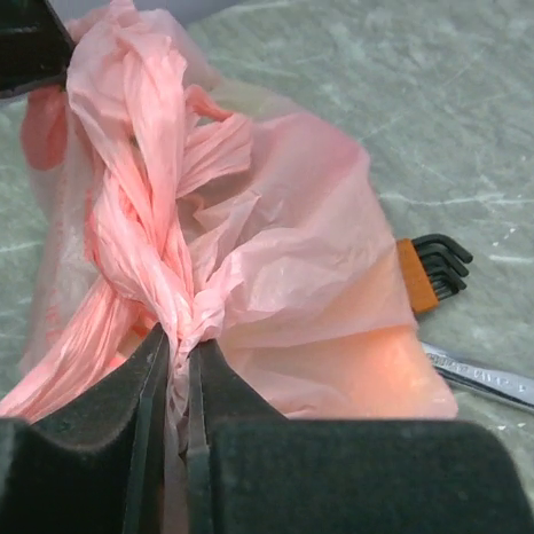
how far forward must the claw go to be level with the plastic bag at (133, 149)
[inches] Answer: 2.4 inches forward.
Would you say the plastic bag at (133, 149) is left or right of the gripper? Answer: Easy: left.
